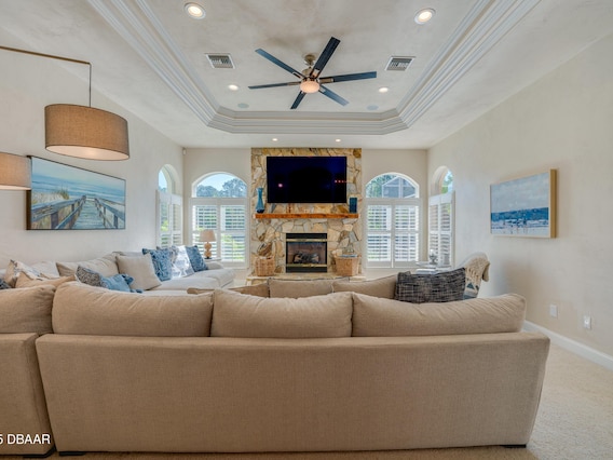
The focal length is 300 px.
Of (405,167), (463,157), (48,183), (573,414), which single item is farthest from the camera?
(405,167)

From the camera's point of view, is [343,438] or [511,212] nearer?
[343,438]

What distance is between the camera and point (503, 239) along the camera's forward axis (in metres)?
4.05

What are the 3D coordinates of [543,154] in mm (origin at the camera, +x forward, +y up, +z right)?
(3359, 844, 2666)

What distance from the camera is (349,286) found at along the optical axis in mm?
1888

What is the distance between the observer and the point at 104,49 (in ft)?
9.55

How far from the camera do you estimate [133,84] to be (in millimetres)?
3623

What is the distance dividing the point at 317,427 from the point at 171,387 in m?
0.78

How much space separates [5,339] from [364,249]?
230 inches

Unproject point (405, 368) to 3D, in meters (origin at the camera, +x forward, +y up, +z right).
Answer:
(1.51, -0.70, 0.50)

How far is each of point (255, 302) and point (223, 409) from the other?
1.82 ft

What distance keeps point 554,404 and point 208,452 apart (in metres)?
2.38

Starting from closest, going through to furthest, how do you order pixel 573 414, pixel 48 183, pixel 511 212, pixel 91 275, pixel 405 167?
pixel 573 414
pixel 91 275
pixel 48 183
pixel 511 212
pixel 405 167

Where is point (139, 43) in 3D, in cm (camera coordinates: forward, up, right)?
(289, 178, -159)

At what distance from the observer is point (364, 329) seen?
159 cm

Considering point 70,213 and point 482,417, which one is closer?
point 482,417

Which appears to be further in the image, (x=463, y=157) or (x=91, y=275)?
(x=463, y=157)

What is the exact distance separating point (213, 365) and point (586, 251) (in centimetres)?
345

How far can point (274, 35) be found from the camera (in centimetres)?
309

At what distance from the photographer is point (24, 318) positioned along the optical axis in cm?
155

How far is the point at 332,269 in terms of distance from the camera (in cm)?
653

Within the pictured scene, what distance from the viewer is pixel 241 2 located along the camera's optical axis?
263 centimetres

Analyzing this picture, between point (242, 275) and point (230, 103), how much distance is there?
3540 millimetres
